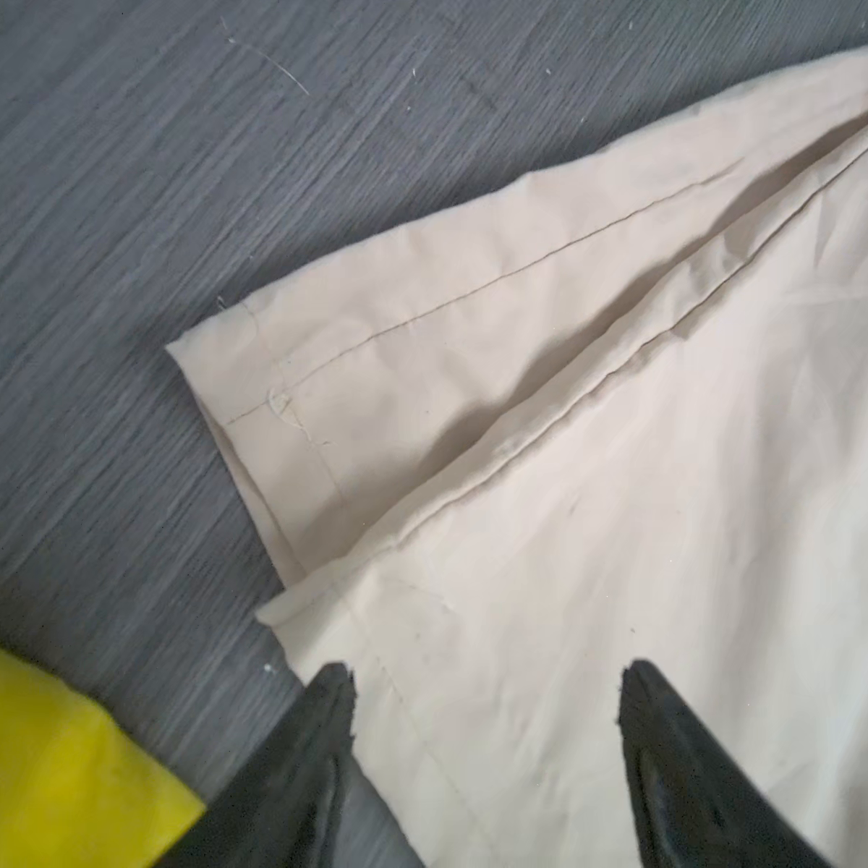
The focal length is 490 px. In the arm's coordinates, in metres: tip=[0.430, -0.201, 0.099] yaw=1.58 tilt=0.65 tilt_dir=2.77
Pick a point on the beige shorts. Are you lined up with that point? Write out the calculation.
Beige shorts: at (674, 450)
Going straight down, the gripper lands at: (419, 609)
Offset right in the picture ≈ 0.108 m
Offset up in the picture ≈ 0.050 m
Picture right, in the arm's axes = (cos(yaw), sin(yaw)) = (cos(1.58), sin(1.58)) = (-0.009, 1.000)
Picture up, in the arm's axes = (-sin(yaw), cos(yaw)) = (-1.000, -0.009)
Move = offset right · picture right + offset up · picture up = 0.108 · (-0.009, 1.000) + 0.050 · (-1.000, -0.009) = (-0.051, 0.108) m
Target = tip + move = (0.430, -0.201) + (-0.051, 0.108) = (0.379, -0.093) m
Length of the move = √((-0.051)² + 0.108²) = 0.119 m
Lined up (within 0.02 m)? 0.119 ≥ 0.02, so no
